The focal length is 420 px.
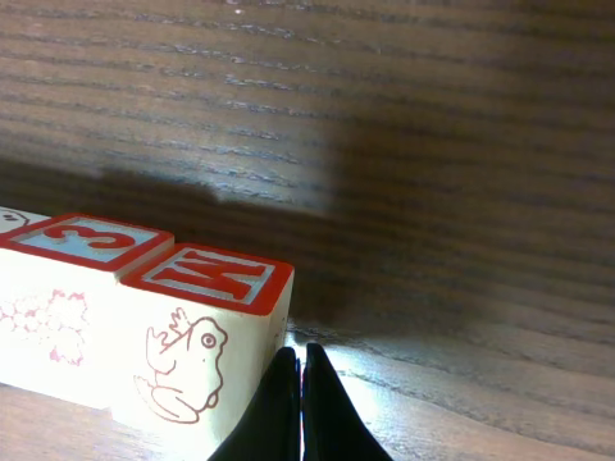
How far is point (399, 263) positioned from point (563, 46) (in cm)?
5.5

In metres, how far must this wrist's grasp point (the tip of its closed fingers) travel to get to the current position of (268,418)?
0.032

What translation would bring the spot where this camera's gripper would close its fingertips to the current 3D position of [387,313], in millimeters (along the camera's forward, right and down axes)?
(6, 23, -15)

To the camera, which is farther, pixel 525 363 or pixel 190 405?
pixel 525 363

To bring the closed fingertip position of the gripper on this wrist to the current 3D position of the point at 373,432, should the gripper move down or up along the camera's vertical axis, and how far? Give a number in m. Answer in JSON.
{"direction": "down", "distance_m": 0.018}

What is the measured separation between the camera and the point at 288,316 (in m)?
0.105

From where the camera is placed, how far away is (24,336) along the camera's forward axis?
0.256 ft

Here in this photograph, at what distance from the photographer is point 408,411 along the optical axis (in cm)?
10.7

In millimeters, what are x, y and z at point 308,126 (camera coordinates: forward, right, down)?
(93, 0, -23)

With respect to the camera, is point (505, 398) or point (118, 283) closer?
point (118, 283)

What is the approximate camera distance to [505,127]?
3.47 inches

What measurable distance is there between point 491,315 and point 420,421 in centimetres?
3.3

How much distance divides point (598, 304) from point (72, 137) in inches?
5.11

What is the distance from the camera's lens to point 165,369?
7.6 cm

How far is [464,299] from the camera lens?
98 mm

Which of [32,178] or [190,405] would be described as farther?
[32,178]

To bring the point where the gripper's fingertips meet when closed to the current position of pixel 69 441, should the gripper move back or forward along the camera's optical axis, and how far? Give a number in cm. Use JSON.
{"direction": "forward", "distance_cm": 2.9}

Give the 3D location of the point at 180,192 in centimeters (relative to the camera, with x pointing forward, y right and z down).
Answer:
(10.0, -3.1, -0.9)

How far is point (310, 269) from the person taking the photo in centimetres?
10.1

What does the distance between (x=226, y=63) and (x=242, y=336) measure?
0.195 feet

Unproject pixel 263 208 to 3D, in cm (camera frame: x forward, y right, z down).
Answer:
(9.9, -1.1, -0.5)

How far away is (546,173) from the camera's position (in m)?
0.089

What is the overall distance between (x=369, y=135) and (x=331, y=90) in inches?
0.51

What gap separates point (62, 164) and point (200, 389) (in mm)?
68

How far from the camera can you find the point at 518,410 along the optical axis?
0.103 metres
